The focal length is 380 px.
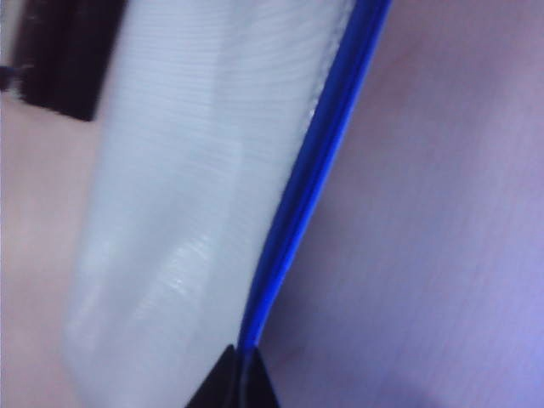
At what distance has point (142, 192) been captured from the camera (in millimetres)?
258

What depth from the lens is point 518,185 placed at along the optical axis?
0.14 metres

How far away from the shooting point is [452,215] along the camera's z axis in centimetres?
15.3

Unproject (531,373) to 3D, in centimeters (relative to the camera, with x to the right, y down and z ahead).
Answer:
(9.1, 6.1, 13.9)

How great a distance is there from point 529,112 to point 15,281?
410 mm

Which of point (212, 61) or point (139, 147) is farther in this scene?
point (139, 147)

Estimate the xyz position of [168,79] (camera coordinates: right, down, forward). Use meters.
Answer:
(-0.070, -0.079, 0.244)

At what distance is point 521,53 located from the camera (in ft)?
0.46

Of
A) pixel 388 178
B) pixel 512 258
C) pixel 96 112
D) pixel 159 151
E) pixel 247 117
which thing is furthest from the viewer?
pixel 96 112

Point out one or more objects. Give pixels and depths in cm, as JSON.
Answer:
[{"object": "file bag", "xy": [187, 195], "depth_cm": 23.4}]

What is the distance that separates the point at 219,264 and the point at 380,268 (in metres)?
0.09

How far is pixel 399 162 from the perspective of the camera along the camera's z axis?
16.4 centimetres

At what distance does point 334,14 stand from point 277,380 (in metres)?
0.18

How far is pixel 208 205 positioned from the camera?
0.23 meters

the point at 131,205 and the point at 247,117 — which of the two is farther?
the point at 131,205

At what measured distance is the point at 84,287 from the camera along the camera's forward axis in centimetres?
29.4

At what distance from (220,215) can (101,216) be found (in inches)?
4.56

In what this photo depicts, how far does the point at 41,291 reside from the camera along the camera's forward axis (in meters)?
0.33
